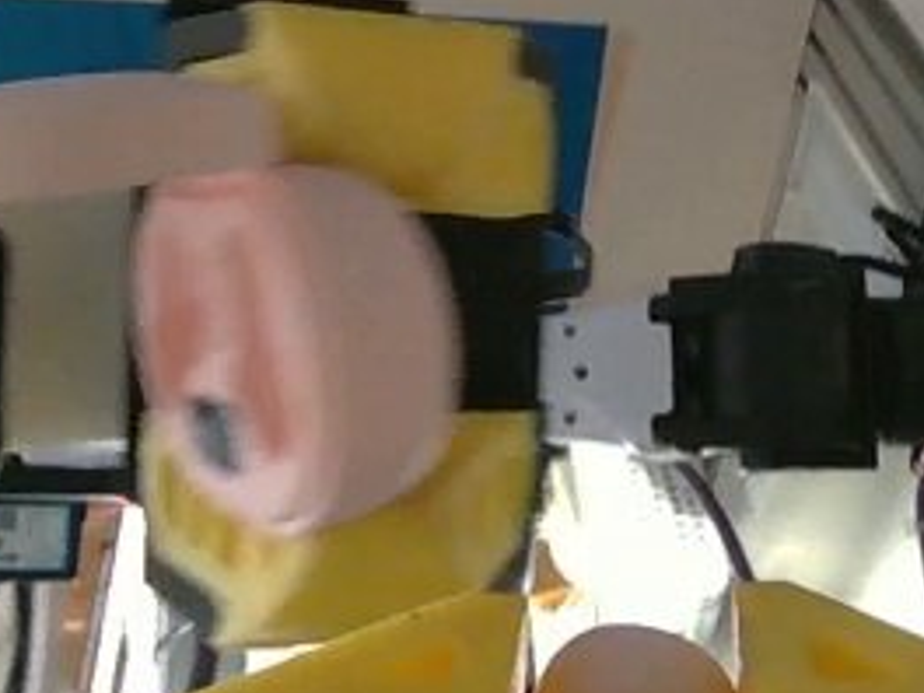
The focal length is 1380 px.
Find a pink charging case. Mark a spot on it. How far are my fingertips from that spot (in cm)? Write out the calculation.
Where the fingertips would meet: at (632, 650), depth ~ 9.4 cm
Pink charging case: at (295, 323), depth ~ 13.6 cm
Forward = object depth - fingertip depth = 13.6 - 9.4 = 4.2 cm
Right of the fingertips ~ -3.2 cm
Down from the fingertips ~ -1.7 cm
Straight-line distance = sqrt(forward**2 + right**2 + down**2) = sqrt(4.2**2 + (-3.2)**2 + (-1.7)**2) = 5.5 cm
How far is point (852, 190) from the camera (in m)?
0.77
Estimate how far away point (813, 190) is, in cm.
82.0
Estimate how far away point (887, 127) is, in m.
0.71
